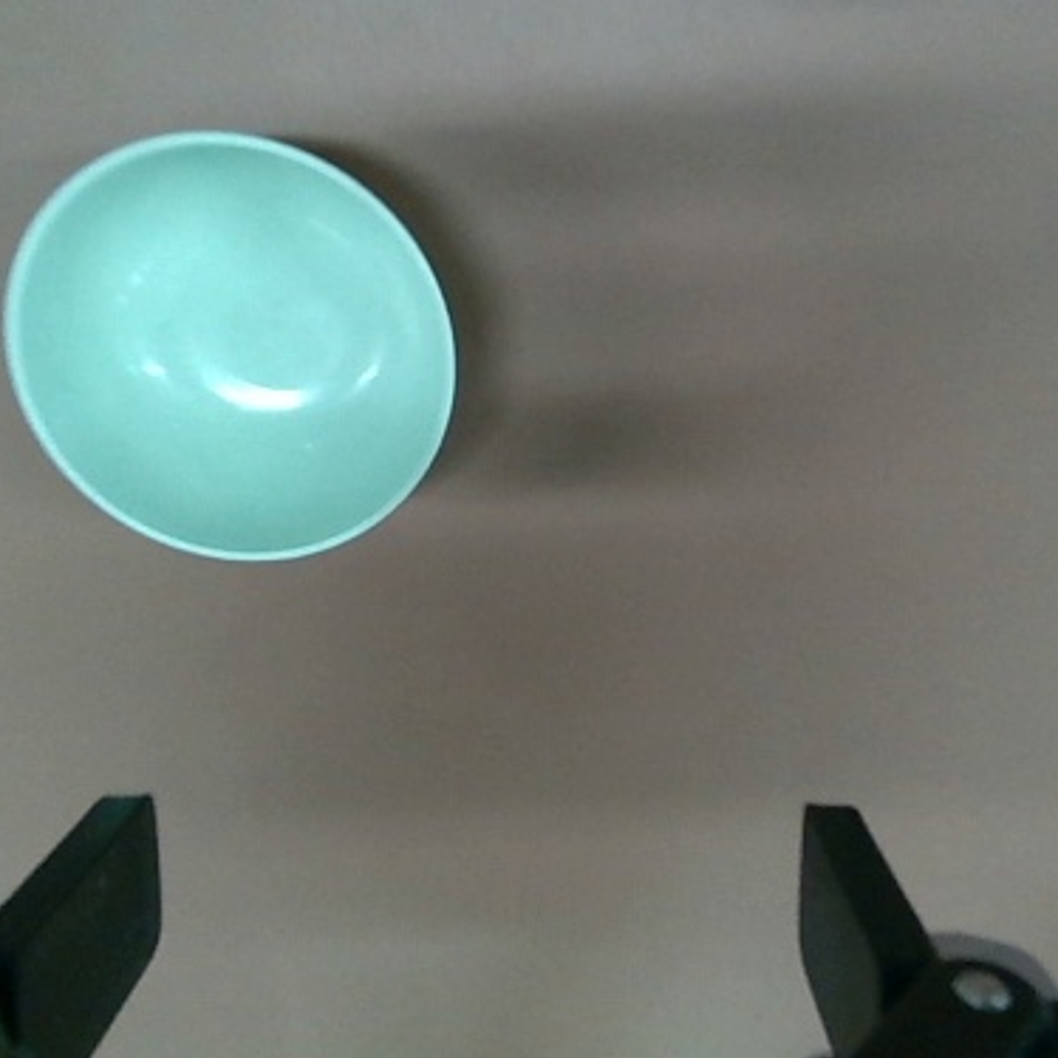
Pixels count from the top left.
Query: Measure the width of the green bowl from the image. Report lengths in cm. Round it. Tell me briefly.
Result: My estimate is 13 centimeters.
Query: what is distance of the green bowl to the camera
Report lengths in cm. Round it. Tell me briefly.
Result: Its depth is about 37 centimeters.
